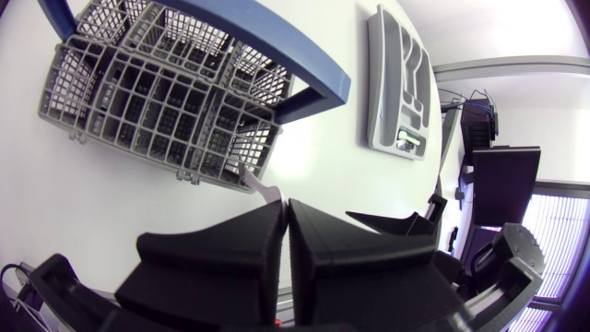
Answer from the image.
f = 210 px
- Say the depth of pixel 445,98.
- In camera coordinates, pixel 445,98 has a depth of 108.8 cm.
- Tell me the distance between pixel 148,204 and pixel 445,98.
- The actual distance between pixel 148,204 and pixel 445,98 is close to 159.0 cm.
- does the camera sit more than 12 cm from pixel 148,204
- Yes
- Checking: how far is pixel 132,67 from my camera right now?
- The distance between the lens and pixel 132,67 is 12.3 cm.
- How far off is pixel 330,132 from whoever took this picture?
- In camera coordinates, pixel 330,132 has a depth of 37.1 cm.
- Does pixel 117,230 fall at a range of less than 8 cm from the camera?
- No
